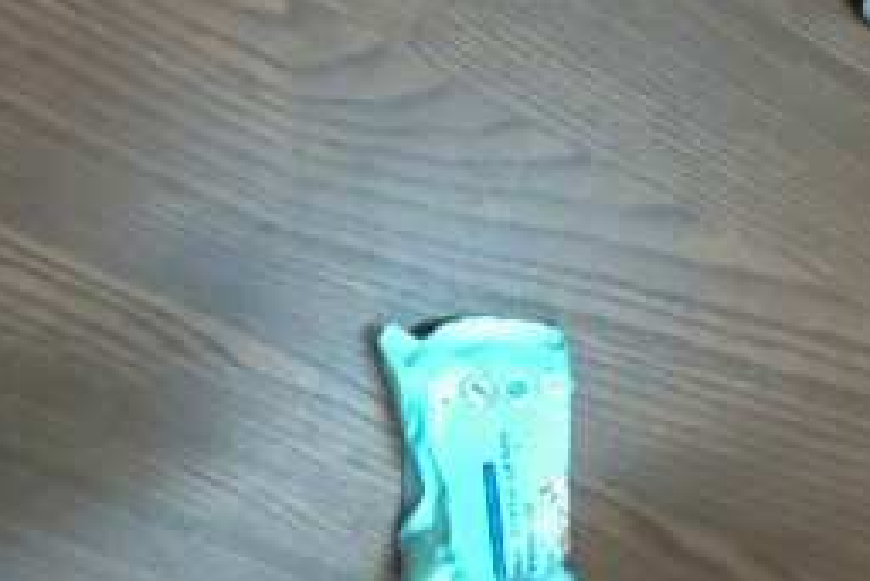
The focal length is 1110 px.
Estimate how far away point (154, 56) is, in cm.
40.3
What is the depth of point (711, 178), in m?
0.468
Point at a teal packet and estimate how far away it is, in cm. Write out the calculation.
Location: (480, 378)
Edges: (407, 490), (570, 477)
Size in the image = sqrt((570 - 407)^2 + (490 - 477)^2) = 164 px
Physical size: about 6.3 cm
Distance = focal length * physical size / size in the image = 1110 * 6.3 / 164 = 42.6 cm
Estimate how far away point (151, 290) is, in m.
0.408
